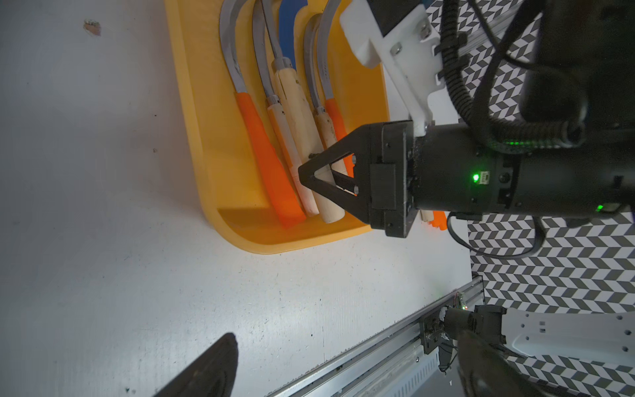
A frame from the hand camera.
1. Depth estimate for the blue blade at (285, 25), please. A rough figure will do.
Depth: 28 cm.
2. Depth estimate for the orange handle at (283, 197), please. A rough figure will do.
Depth: 25 cm.
3. Which way is the orange handle at (283, 197), left or right of the gripper jaws?
My answer: left.
4. In the wrist camera image, what side-to-side and up-down translation aligns the tool tip with the blue blade at (285, 25)? A rough figure will do.
Move the gripper 6 cm left and 16 cm up.
